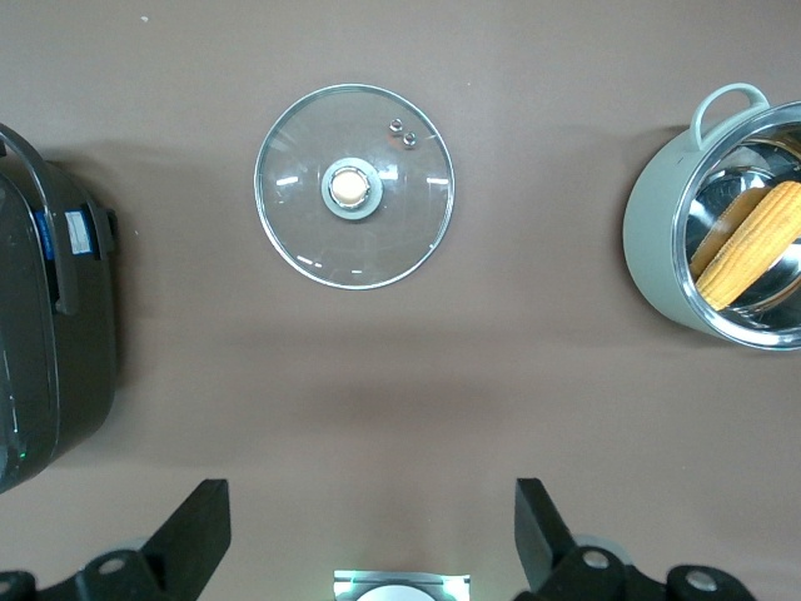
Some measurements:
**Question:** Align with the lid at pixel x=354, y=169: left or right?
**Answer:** Left, judging by the image.

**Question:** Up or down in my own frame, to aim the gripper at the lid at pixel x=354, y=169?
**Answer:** Move up.

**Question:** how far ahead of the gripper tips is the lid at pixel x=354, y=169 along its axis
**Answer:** Around 391 mm to go.

